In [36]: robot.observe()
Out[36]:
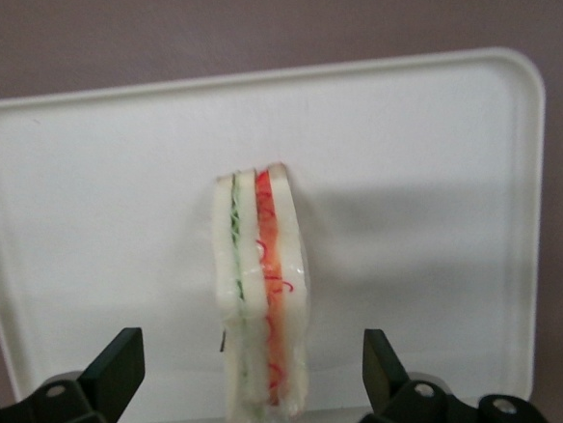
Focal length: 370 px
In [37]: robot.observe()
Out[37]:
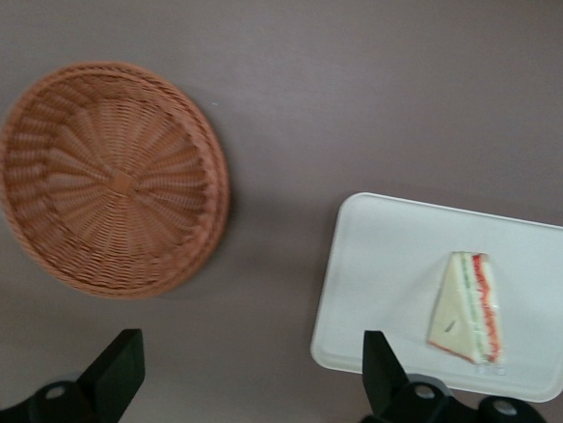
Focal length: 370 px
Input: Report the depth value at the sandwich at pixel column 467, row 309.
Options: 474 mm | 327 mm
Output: 474 mm
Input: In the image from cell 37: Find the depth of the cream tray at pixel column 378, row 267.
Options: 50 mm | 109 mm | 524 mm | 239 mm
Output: 524 mm
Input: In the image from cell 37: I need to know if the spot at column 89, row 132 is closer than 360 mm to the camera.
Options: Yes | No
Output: No
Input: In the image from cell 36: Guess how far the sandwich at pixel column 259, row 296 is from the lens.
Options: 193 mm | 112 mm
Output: 193 mm
